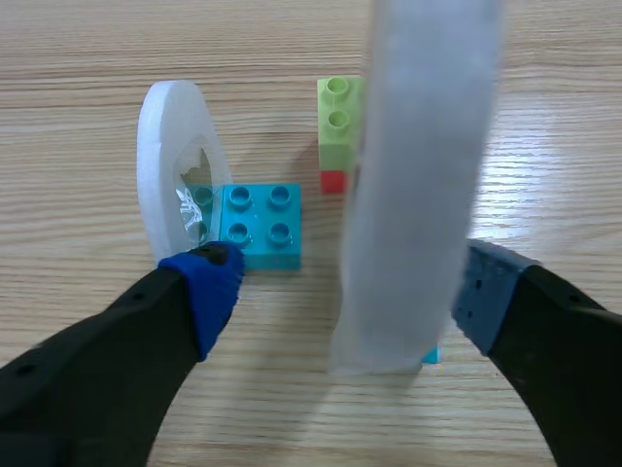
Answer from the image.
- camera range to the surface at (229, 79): 20.5 cm.
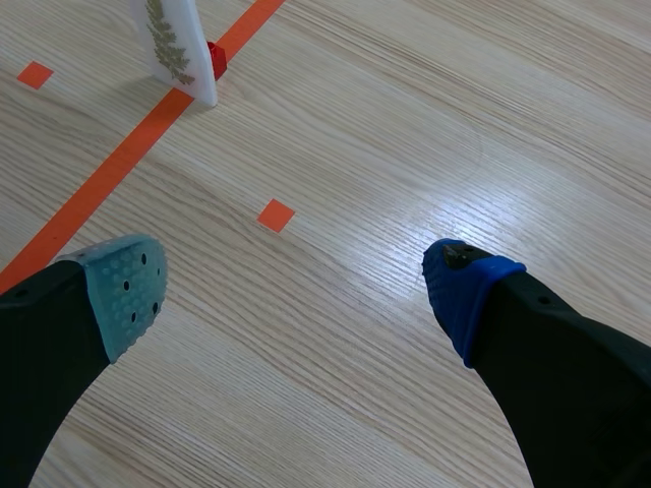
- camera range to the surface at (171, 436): 23.4 cm.
